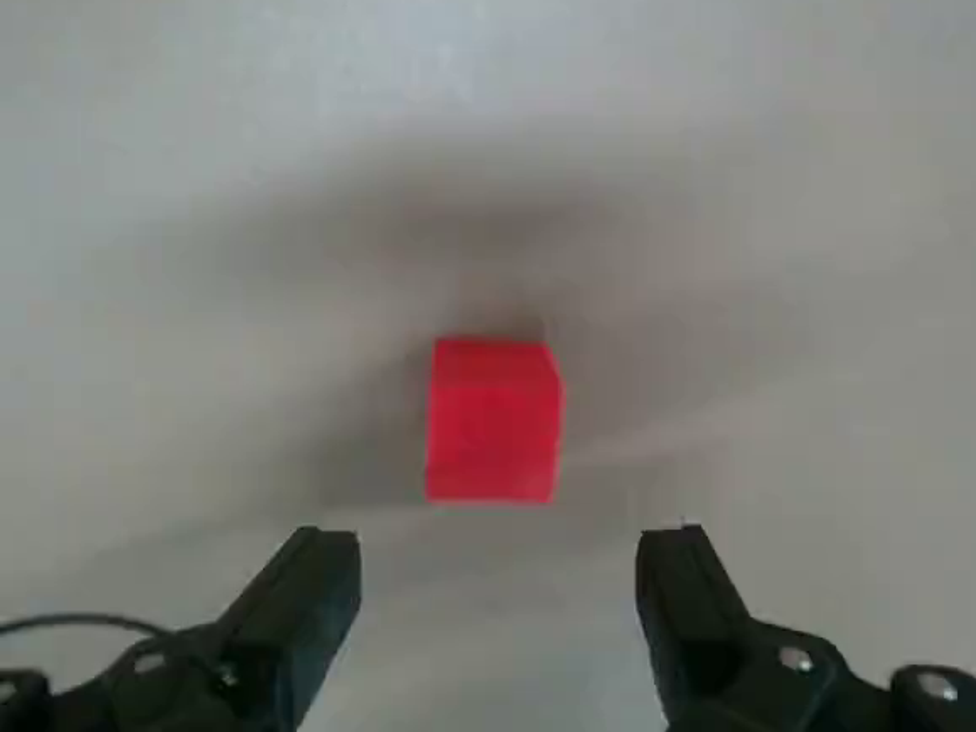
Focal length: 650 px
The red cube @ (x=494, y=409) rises 0.036 m from the tabletop.
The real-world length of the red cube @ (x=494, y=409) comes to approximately 0.047 m.
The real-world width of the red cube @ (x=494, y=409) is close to 0.033 m.
